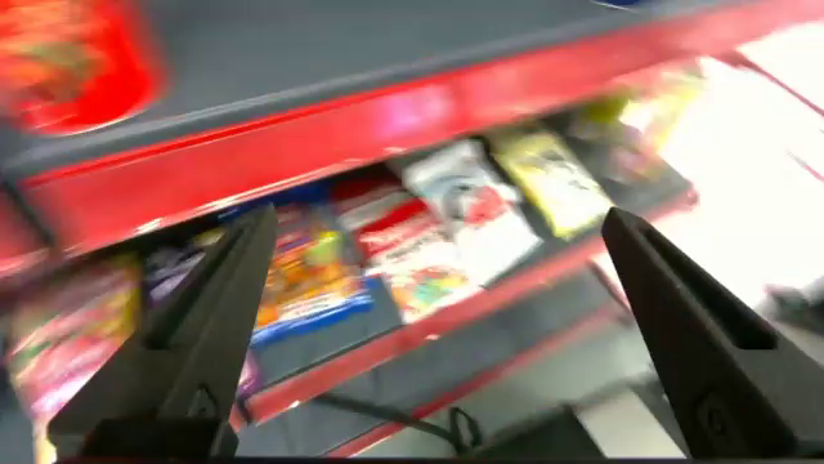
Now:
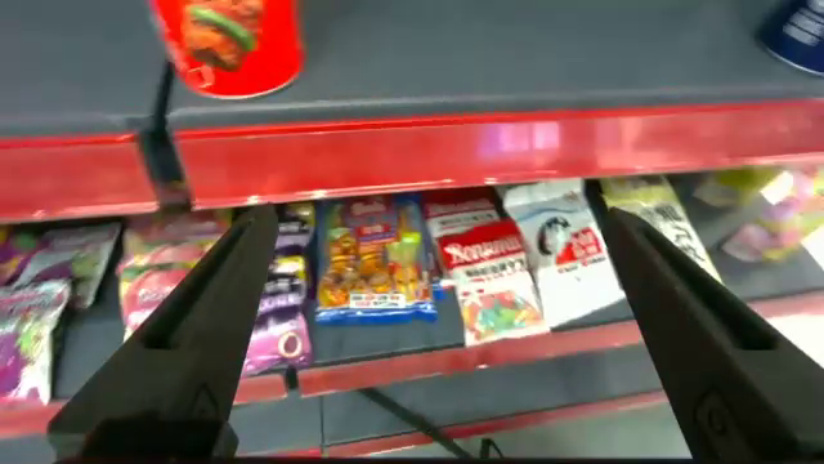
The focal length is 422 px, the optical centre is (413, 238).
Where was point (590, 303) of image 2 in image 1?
[509, 254]
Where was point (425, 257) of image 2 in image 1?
[345, 252]
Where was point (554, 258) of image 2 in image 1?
[464, 221]
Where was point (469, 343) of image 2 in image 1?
[410, 321]
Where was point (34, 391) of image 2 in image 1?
out of view
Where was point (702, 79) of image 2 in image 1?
[531, 26]
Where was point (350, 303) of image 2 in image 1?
[282, 317]
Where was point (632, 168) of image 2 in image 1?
[494, 116]
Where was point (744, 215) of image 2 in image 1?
[613, 143]
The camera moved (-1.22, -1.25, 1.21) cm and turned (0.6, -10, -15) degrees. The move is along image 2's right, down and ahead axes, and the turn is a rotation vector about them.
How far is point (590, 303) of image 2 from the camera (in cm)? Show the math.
Same point in image 1: (509, 254)
Lens distortion: small
With the camera's turn undone = (509, 254) rotated by (-0.6, 10, 15) degrees = (581, 295)
Parallax in x = 581 - 590 = -9 px, too small to triangulate
Depth by eye: about 61.1 cm
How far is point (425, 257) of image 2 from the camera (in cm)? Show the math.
Same point in image 1: (345, 252)
Lens distortion: small
With the camera's turn undone = (345, 252) rotated by (-0.6, 10, 15) degrees = (417, 248)
Parallax in y = 248 - 257 = -9 px, too small to triangulate
Depth by eye: about 60.4 cm
